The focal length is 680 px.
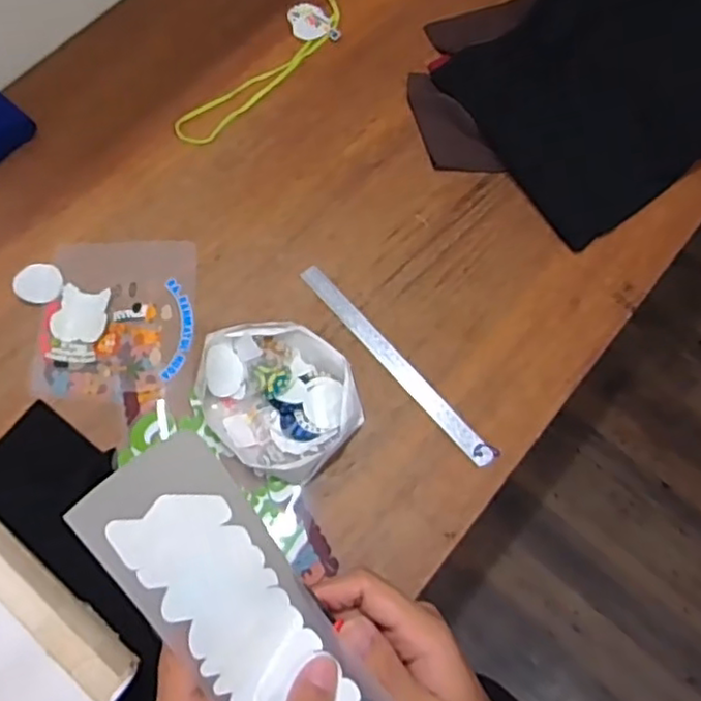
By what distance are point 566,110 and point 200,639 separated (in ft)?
3.159

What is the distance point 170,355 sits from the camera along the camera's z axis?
85.4 centimetres

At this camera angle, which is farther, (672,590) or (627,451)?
(627,451)

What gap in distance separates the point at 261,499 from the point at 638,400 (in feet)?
3.996

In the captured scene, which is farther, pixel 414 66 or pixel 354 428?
pixel 414 66

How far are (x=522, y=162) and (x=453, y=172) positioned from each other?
132 millimetres

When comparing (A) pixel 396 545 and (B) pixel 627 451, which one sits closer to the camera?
(A) pixel 396 545

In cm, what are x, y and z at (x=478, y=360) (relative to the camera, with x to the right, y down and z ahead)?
(15.8, 1.3, 86.7)

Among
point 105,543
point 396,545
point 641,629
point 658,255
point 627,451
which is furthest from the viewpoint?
point 627,451

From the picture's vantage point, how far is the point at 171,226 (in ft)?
2.987

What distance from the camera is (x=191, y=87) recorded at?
1.015 m

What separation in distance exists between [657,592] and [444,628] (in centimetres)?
137.6

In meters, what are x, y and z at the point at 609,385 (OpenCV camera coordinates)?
(0.634, 0.087, 1.722)

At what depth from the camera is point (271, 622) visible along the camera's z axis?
0.307 metres

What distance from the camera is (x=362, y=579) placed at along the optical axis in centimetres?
34.0

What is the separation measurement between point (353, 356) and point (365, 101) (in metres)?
0.412

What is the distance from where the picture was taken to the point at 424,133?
3.240 ft

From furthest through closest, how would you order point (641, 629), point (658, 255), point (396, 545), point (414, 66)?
point (641, 629) > point (414, 66) > point (658, 255) > point (396, 545)

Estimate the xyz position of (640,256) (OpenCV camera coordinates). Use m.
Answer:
(0.391, -0.126, 0.948)

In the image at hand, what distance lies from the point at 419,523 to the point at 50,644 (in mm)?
400

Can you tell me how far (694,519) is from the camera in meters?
1.597

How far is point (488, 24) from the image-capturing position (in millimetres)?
1045

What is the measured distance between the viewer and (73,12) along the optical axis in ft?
3.470
